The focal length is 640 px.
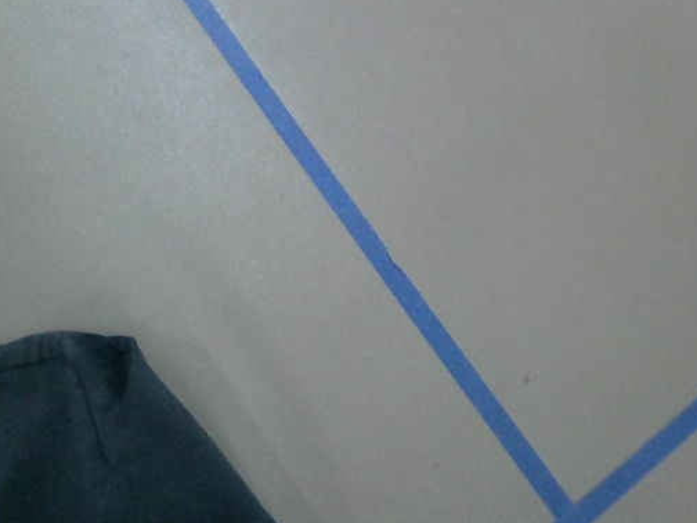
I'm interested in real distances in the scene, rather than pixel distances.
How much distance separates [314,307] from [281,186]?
2.25 inches

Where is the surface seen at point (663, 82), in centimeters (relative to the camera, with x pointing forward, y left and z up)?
(32.4, -15.6, 8.9)

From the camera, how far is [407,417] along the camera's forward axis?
0.902 feet

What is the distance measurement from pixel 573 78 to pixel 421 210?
105mm

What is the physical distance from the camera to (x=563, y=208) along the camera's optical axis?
0.30 meters

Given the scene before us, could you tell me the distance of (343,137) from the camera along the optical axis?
0.30m

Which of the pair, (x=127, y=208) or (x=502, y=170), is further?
(x=502, y=170)

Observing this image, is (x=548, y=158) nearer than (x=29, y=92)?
No

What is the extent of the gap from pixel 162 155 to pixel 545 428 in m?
0.21

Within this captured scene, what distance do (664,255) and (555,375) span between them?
0.08m

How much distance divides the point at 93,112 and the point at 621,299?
25.4 cm

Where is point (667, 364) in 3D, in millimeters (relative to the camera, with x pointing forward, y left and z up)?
(295, -144, -46)

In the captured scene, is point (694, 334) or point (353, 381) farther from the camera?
point (694, 334)

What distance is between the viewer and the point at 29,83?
0.921 ft

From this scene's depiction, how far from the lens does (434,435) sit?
0.903ft

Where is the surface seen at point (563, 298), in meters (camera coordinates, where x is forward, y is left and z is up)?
(0.295, -0.097, -0.017)

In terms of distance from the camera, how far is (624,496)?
28.1cm

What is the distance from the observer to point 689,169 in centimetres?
31.6

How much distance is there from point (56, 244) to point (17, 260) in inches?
0.66

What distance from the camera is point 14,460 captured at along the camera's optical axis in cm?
24.1

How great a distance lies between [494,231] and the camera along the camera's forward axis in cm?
29.7
